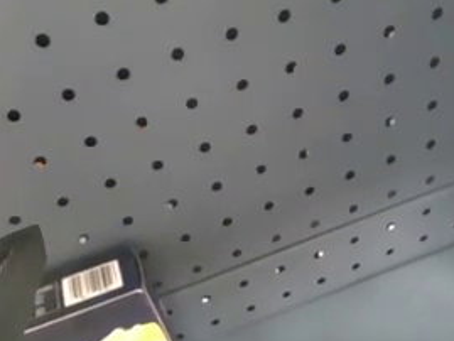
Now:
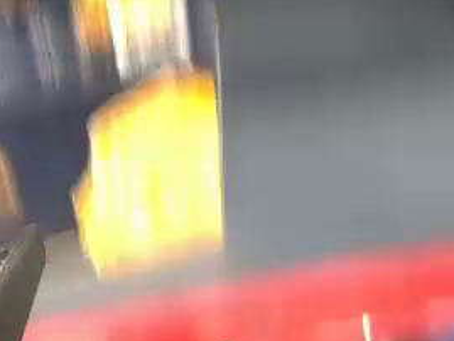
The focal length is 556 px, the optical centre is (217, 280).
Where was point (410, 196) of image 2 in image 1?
out of view
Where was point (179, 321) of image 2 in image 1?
out of view
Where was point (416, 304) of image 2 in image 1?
out of view
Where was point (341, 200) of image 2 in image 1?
out of view
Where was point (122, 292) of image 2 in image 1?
out of view
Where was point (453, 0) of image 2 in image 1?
out of view
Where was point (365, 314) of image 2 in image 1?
out of view
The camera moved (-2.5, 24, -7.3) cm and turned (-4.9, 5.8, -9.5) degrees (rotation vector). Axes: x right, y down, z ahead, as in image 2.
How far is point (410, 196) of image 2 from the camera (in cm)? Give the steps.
Same point in image 1: out of view, so can't triangulate
Estimated depth ≈ 28.8 cm
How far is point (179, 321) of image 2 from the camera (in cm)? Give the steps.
Same point in image 1: out of view, so can't triangulate
Estimated depth ≈ 25.8 cm
